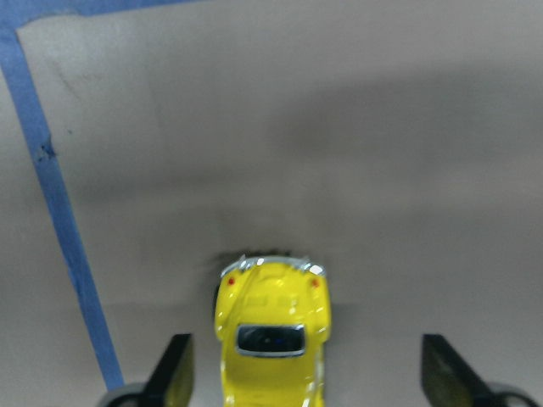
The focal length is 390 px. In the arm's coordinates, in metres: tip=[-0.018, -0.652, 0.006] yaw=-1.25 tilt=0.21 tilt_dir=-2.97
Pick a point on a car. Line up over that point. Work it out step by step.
Car: pixel (272, 305)
Spot straight below the gripper: (304, 346)
Error right in the picture ≈ -0.012 m
Error up in the picture ≈ 0.025 m
Picture right, in the arm's axes = (cos(yaw), sin(yaw)) = (cos(-1.25), sin(-1.25)) = (0.315, -0.949)
Picture up, in the arm's axes = (-sin(yaw), cos(yaw)) = (0.949, 0.315)
Move = error right × picture right + error up × picture up = -0.012 × (0.315, -0.949) + 0.025 × (0.949, 0.315) = (0.020, 0.019) m
Goal = tip + move = (-0.018, -0.652) + (0.020, 0.019) = (0.002, -0.633) m
Distance to move = √(0.020² + 0.019²) = 0.028 m
Lined up before moving (within 0.02 m)? 0.028 ≥ 0.02, so no
